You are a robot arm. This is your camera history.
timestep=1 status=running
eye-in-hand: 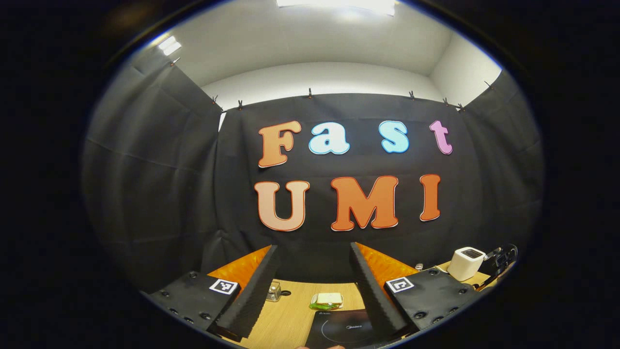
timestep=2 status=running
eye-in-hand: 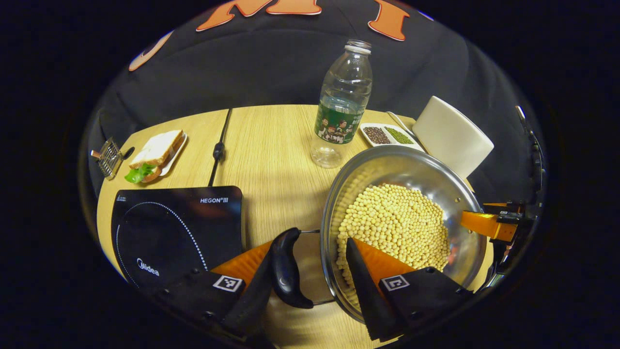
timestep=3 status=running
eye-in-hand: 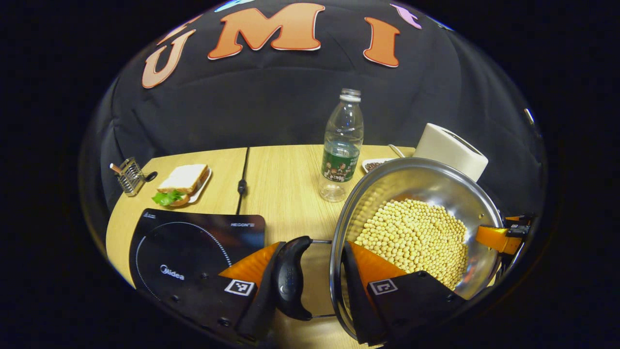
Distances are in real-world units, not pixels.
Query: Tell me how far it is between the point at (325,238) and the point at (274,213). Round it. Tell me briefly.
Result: My estimate is 4 inches.
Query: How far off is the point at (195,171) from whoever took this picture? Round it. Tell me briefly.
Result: About 10 inches from the camera.
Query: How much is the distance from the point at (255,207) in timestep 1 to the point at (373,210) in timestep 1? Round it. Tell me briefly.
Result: Close to 23 inches.
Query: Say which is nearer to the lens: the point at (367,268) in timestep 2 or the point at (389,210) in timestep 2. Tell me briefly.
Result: The nearer one is the point at (367,268) in timestep 2.
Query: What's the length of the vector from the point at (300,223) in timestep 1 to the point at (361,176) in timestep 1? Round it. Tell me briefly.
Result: 15 inches or so.
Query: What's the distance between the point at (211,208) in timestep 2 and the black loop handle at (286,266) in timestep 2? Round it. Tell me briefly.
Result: That's roughly 4 inches.
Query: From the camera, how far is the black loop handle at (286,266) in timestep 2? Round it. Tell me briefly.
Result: Its depth is about 4 inches.
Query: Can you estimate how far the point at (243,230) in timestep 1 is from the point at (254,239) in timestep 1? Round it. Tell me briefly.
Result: About 3 inches apart.
